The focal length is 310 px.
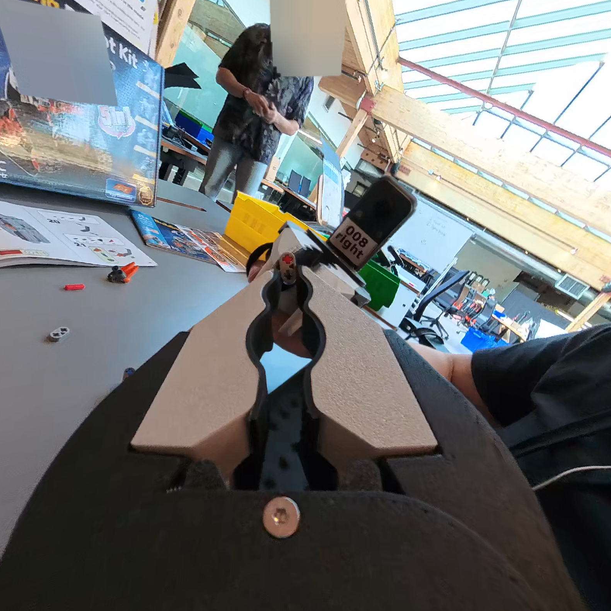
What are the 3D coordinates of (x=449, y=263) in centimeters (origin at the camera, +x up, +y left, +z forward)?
(51.2, -172.3, 386.1)

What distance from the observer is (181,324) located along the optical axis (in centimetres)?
32.9

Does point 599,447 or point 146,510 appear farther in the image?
point 599,447

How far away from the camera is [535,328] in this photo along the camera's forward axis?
426.5 centimetres

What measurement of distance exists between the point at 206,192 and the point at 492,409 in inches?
86.70

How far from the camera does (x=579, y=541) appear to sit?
20.1 cm

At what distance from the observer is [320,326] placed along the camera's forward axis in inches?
3.85

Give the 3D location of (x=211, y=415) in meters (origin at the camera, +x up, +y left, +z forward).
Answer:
(-0.025, 0.022, 0.070)

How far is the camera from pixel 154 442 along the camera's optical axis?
64 millimetres

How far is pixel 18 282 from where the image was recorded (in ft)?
0.812

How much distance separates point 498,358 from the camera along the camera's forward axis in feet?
1.316

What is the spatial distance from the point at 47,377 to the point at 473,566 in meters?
0.244

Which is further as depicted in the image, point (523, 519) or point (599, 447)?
point (599, 447)

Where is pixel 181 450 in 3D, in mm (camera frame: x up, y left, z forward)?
(-30, 26, 63)

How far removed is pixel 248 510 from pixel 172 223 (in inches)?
24.72

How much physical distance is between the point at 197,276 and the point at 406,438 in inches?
16.98

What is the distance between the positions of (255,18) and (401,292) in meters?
5.410

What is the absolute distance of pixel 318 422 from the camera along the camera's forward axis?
71mm

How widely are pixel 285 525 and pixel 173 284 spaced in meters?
0.385

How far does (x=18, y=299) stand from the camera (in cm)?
23.5
